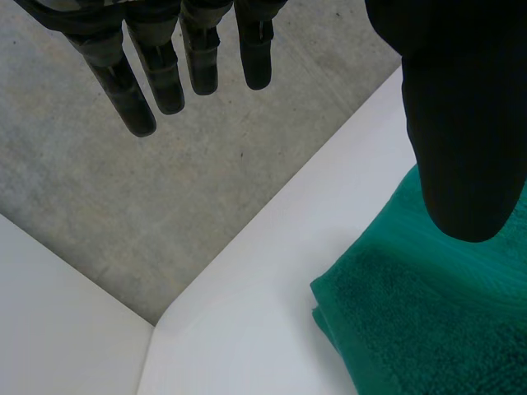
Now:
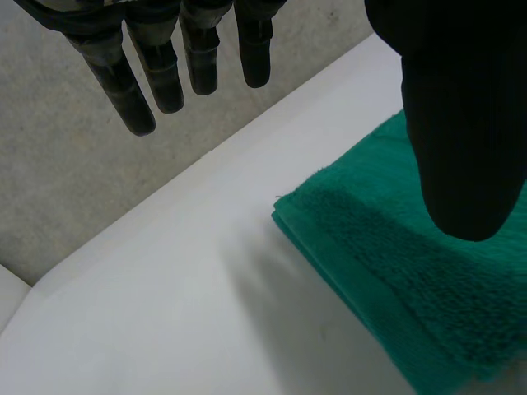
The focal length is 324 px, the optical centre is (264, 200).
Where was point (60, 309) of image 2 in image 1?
[203, 337]
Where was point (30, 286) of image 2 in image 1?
[153, 326]
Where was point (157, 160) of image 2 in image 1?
[255, 182]
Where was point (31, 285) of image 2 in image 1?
[154, 325]
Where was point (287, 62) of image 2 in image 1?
[367, 62]
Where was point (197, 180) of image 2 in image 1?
[306, 190]
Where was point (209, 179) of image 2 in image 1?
[323, 184]
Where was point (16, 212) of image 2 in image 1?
[134, 253]
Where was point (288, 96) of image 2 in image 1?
[375, 94]
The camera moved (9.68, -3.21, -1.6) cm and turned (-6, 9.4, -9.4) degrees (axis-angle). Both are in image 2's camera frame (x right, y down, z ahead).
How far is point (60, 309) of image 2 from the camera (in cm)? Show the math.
In image 1: (203, 337)
Lens distortion: small
Without the rotation = (203, 337) rotated by (6, -9.4, 9.4) degrees = (130, 288)
Parallax in x = 130 - 60 = 70 px
Pixels from centre = 130 - 264 = -134 px
Depth = (focal length * move right - pixels from centre * move ahead) / parallax = (324 * 9.68 - (-134) * (-1.6)) / 70 = (3136.32 - 214.4) / 70 = 2921.92 / 70 = 41.7 cm
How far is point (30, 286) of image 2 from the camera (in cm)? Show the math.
In image 1: (153, 326)
Lens distortion: small
Without the rotation = (153, 326) rotated by (6, -9.4, 9.4) degrees = (77, 272)
Parallax in x = 77 - 30 = 47 px
Pixels from centre = 77 - 264 = -187 px
Depth = (focal length * move right - pixels from centre * move ahead) / parallax = (324 * 9.68 - (-187) * (-1.6)) / 47 = (3136.32 - 299.2) / 47 = 2837.12 / 47 = 60.4 cm
